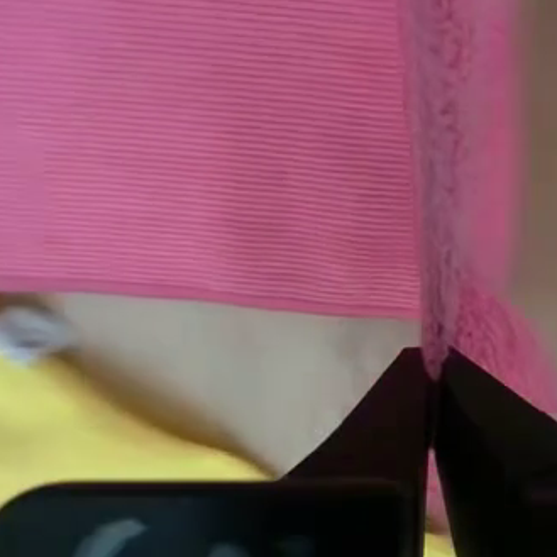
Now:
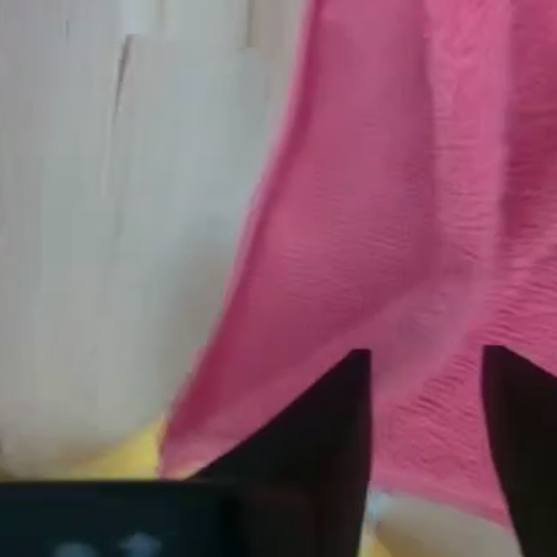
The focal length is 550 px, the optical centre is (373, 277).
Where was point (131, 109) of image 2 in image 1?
out of view
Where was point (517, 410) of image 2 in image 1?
on the gripper
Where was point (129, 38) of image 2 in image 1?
out of view
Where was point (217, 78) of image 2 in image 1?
out of view
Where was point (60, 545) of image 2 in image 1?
on the gripper
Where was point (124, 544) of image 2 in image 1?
on the gripper
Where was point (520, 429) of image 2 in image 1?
on the gripper
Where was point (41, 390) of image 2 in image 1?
out of view
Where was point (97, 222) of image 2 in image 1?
out of view
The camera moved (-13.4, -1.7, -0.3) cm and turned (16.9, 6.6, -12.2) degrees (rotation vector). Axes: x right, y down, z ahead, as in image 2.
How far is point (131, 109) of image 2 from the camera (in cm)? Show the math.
Same point in image 1: out of view, so can't triangulate
Depth ≈ 15.1 cm
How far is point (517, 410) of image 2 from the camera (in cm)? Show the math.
Same point in image 1: it moves with the camera, so can't triangulate
Depth ≈ 8.4 cm
